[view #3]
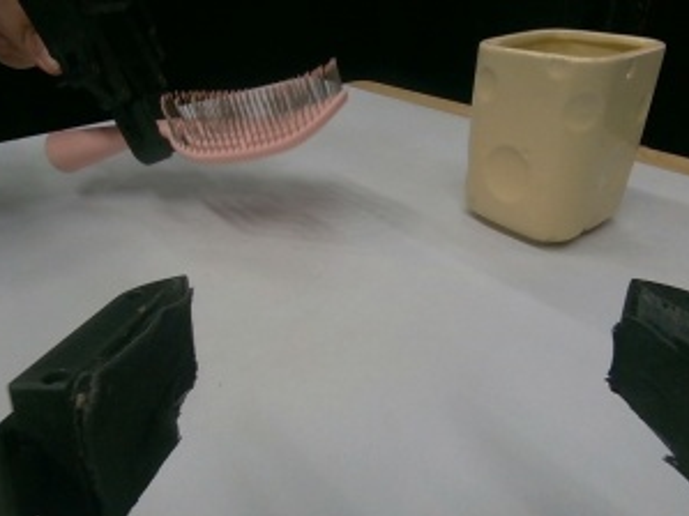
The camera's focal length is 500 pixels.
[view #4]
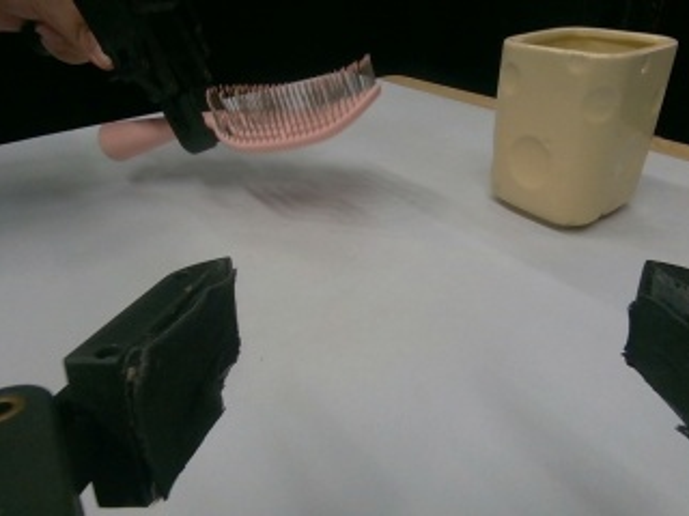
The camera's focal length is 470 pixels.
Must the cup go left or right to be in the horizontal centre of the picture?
Left.
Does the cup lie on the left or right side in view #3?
Right.
